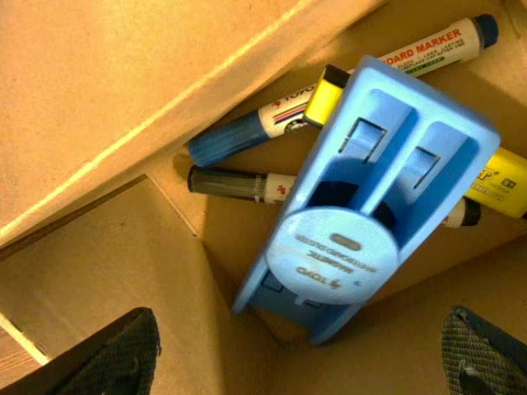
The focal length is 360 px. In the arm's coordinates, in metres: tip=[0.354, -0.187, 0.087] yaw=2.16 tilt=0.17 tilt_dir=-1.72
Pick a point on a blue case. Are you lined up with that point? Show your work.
Blue case: at (405, 147)
Where the gripper would land: (316, 244)
Error right in the picture ≈ 0.029 m
Error up in the picture ≈ 0.040 m
Picture right, in the arm's axes = (cos(yaw), sin(yaw)) = (cos(2.16), sin(2.16)) = (-0.556, 0.831)
Picture up, in the arm's axes = (-sin(yaw), cos(yaw)) = (-0.831, -0.556)
Move = error right × picture right + error up × picture up = 0.029 × (-0.556, 0.831) + 0.040 × (-0.831, -0.556) = (-0.049, 0.002) m
Target = tip + move = (0.354, -0.187) + (-0.049, 0.002) = (0.305, -0.185) m
Distance to move = √((-0.049)² + 0.002²) = 0.049 m
Lined up (within 0.02 m)? 0.049 ≥ 0.02, so no
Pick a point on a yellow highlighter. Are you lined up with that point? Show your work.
Yellow highlighter: at (515, 187)
Where the gripper would land: (316, 244)
Error right in the picture ≈ 0.083 m
Error up in the picture ≈ 0.019 m
Picture right, in the arm's axes = (cos(yaw), sin(yaw)) = (cos(2.16), sin(2.16)) = (-0.556, 0.831)
Picture up, in the arm's axes = (-sin(yaw), cos(yaw)) = (-0.831, -0.556)
Move = error right × picture right + error up × picture up = 0.083 × (-0.556, 0.831) + 0.019 × (-0.831, -0.556) = (-0.062, 0.058) m
Target = tip + move = (0.354, -0.187) + (-0.062, 0.058) = (0.292, -0.129) m
Distance to move = √((-0.062)² + 0.058²) = 0.085 m
Lined up (within 0.02 m)? 0.085 ≥ 0.02, so no
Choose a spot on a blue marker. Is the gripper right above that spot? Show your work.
Blue marker: at (457, 44)
Where the gripper would land: (316, 244)
Error right in the picture ≈ 0.051 m
Error up in the picture ≈ 0.075 m
Picture right, in the arm's axes = (cos(yaw), sin(yaw)) = (cos(2.16), sin(2.16)) = (-0.556, 0.831)
Picture up, in the arm's axes = (-sin(yaw), cos(yaw)) = (-0.831, -0.556)
Move = error right × picture right + error up × picture up = 0.051 × (-0.556, 0.831) + 0.075 × (-0.831, -0.556) = (-0.091, 0.001) m
Target = tip + move = (0.354, -0.187) + (-0.091, 0.001) = (0.263, -0.186) m
Distance to move = √((-0.091)² + 0.001²) = 0.091 m
Lined up (within 0.02 m)? 0.091 ≥ 0.02, so no
